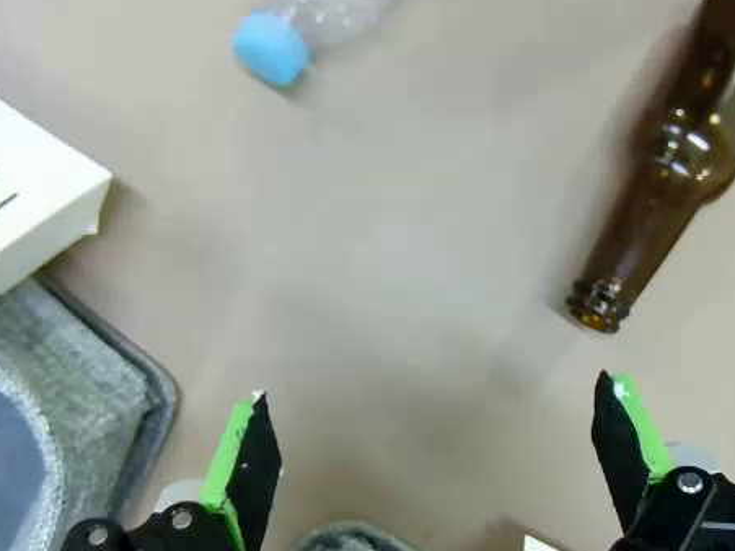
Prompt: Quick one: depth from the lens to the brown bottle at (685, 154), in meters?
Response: 0.217 meters.

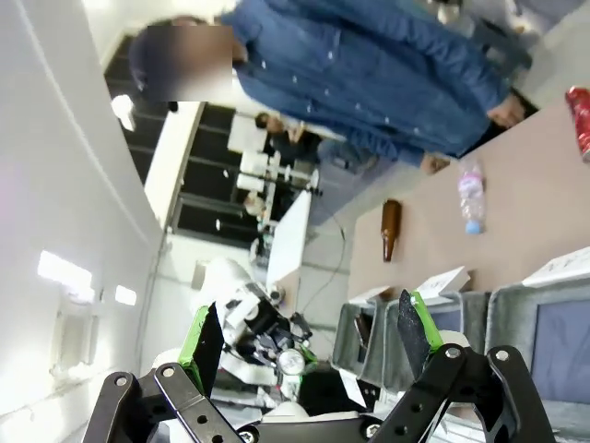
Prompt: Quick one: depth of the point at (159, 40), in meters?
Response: 0.579 meters.

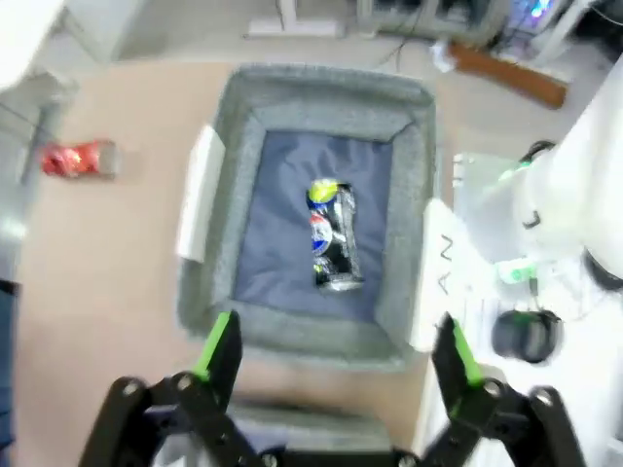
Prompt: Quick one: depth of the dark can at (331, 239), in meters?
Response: 0.353 meters.

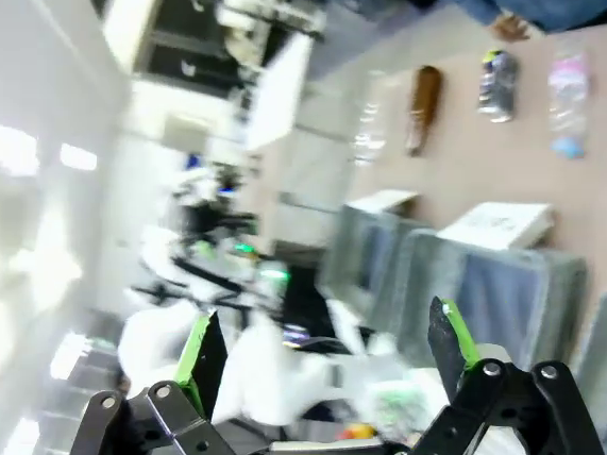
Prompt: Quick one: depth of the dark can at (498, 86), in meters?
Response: 0.528 meters.

